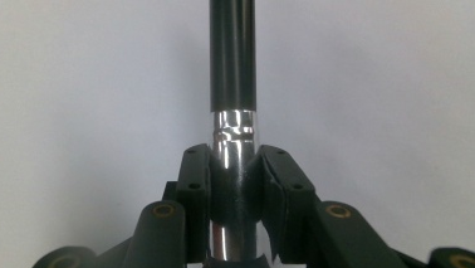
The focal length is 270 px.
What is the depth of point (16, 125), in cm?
16.9
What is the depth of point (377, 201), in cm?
14.1
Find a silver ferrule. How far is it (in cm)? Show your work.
Position in the image: (234, 137)
Opposite edges: (234, 110), (234, 261)
Span in pixels = 261 - 110 = 151 px
Real span ≈ 4.7 cm
Depth = focal length × real span / span in pixels = 270 × 4.7 / 151 = 8.4 cm
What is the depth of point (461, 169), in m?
0.14
